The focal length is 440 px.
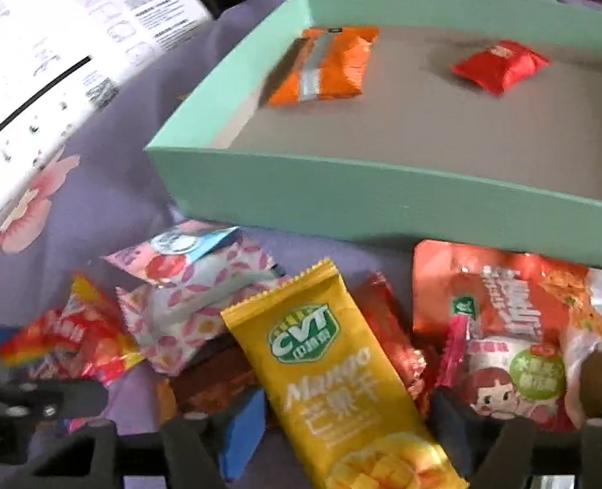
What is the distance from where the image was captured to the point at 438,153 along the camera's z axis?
25.8 cm

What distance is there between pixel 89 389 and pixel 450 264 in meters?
0.180

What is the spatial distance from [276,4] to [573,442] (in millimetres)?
536

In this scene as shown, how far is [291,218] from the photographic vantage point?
0.235 meters

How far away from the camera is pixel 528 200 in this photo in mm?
163

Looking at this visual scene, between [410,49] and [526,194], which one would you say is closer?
[526,194]

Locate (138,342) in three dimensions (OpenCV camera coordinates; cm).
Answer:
(-8.3, 4.7, 20.7)

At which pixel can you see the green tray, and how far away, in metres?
[447, 208], 0.187 metres

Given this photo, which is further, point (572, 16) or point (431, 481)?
point (572, 16)

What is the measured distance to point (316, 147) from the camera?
285 millimetres

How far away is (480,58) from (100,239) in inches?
12.05

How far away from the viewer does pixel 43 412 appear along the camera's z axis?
147 mm

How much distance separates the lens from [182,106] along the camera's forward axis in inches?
10.00

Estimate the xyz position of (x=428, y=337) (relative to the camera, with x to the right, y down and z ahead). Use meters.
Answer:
(0.054, 0.039, 0.175)

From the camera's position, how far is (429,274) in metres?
0.201

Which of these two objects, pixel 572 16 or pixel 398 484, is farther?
pixel 572 16

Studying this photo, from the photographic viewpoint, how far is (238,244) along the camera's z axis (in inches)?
9.39

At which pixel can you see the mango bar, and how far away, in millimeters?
[347,385], 152 millimeters

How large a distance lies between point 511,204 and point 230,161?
0.440ft
